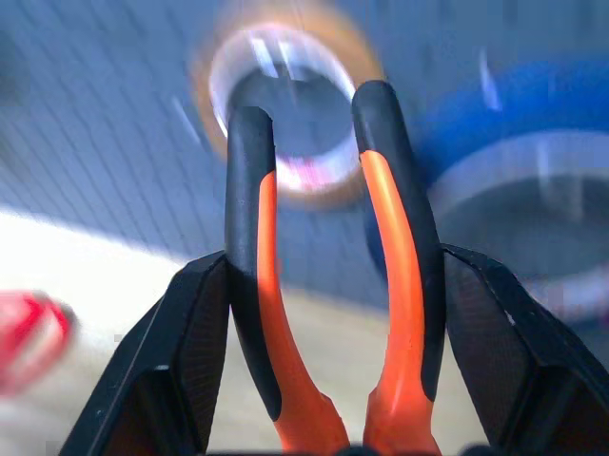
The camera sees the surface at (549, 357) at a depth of 0.06 m.
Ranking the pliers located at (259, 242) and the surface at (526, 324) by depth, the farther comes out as the pliers located at (259, 242).
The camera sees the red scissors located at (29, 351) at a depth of 0.32 m.
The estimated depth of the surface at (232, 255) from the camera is 0.09 m.
